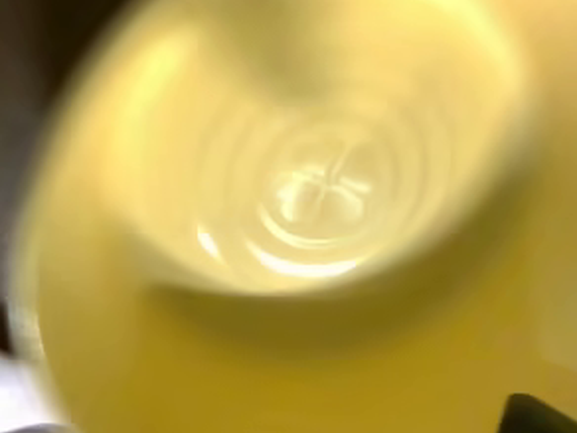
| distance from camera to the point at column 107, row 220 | 12.2 centimetres |
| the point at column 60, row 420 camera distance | 9.8 centimetres |
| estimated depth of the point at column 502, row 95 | 14.2 centimetres |
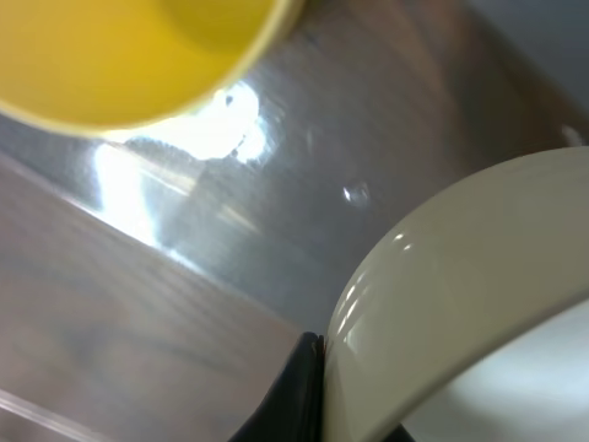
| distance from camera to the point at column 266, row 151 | 16.9 centimetres |
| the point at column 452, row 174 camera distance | 16.4 centimetres |
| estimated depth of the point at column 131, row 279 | 20.9 centimetres |
